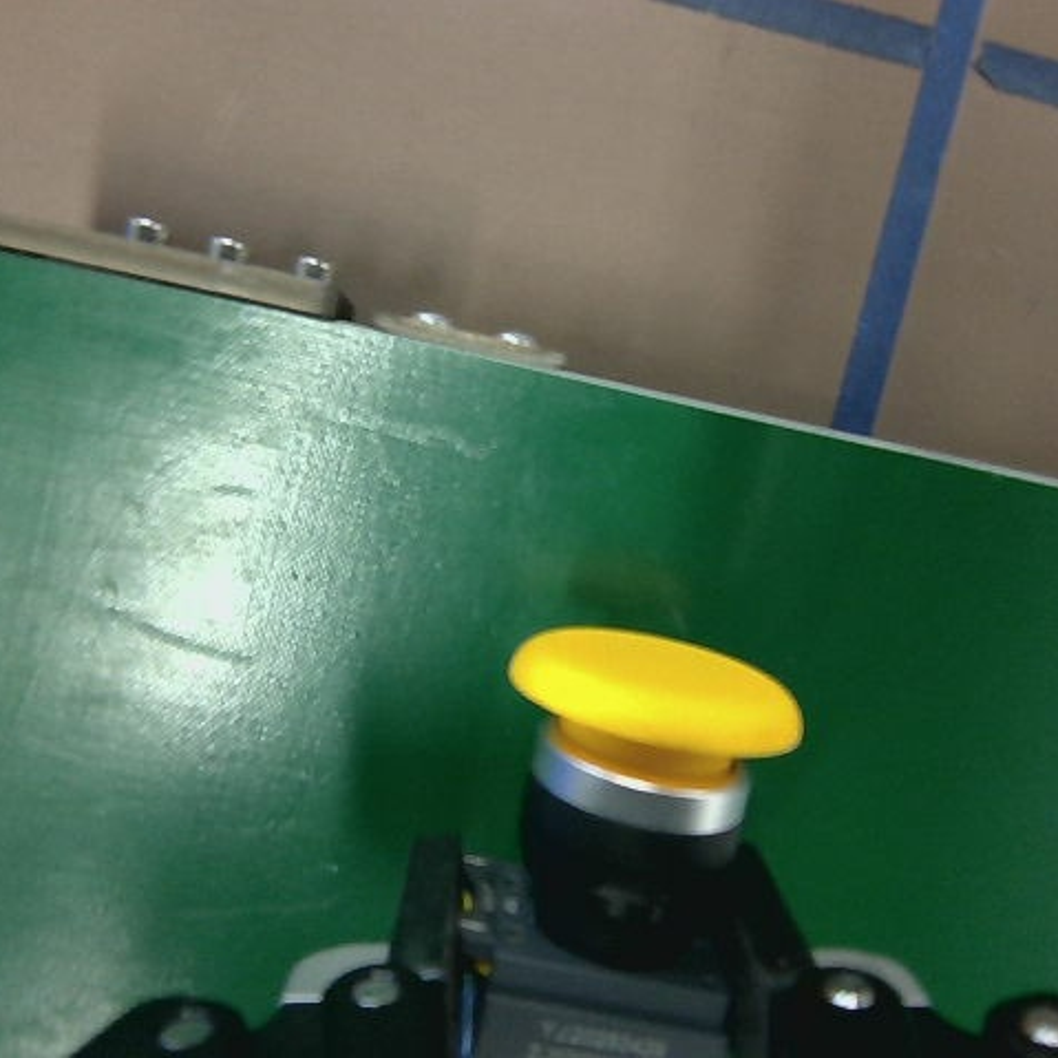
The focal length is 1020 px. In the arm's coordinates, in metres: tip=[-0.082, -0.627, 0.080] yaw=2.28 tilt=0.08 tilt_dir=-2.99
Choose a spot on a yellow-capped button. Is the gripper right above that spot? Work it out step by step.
Yellow-capped button: pixel (650, 705)
Where the gripper would land: (599, 899)
Offset right in the image ~ 0.004 m
Offset up in the image ~ 0.036 m
Image right, in the arm's axes = (cos(yaw), sin(yaw)) = (cos(2.28), sin(2.28)) = (-0.651, 0.759)
Image up, in the arm's axes = (-sin(yaw), cos(yaw)) = (-0.759, -0.651)
Move = offset right * image right + offset up * image up = 0.004 * (-0.651, 0.759) + 0.036 * (-0.759, -0.651) = (-0.030, -0.020) m
New position = tip + move = (-0.082, -0.627) + (-0.030, -0.020) = (-0.112, -0.647) m
Distance to move = sqrt((-0.030)**2 + (-0.020)**2) = 0.036 m
Lined up (within 0.02 m)? 0.036 >= 0.02, so no
